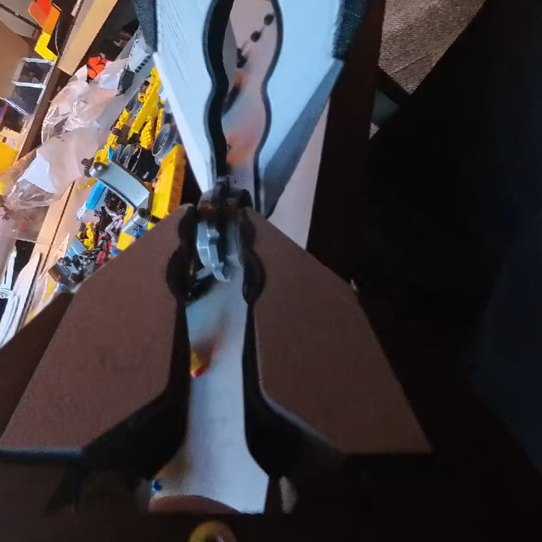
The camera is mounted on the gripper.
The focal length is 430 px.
1. Would you say the point at <444, 105> is behind the point at <230, 355>, depth-wise, from the camera's view? Yes or no?
Yes.
2. Along the camera's depth axis, how much farther is the point at <403, 56> than the point at <137, 337>? Use a full sentence.
From the camera, the point at <403, 56> is more distant than the point at <137, 337> by 109.3 cm.
3. Is the point at <97, 192> in excess of 20 cm from the lens? Yes or no?
Yes.
4. Checking: how far is the point at <302, 385> from my camera right now? Use a full sentence.
From the viewpoint of this photo, the point at <302, 385> is 7.6 cm away.
